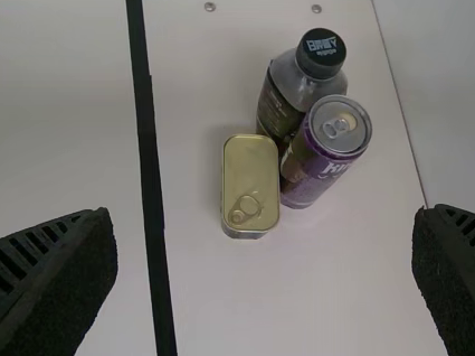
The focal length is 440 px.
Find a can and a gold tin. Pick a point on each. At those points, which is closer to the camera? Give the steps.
Can: pixel (333, 136), depth ~ 35.1 cm
Gold tin: pixel (252, 175), depth ~ 43.5 cm
Comparison: 35.1 < 43.5
Closer: can
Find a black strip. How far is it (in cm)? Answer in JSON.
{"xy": [152, 199], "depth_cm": 45.1}
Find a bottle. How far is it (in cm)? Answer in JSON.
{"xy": [306, 74], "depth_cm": 36.9}
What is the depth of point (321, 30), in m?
0.36
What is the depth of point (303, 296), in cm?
45.7
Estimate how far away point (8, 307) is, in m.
0.07
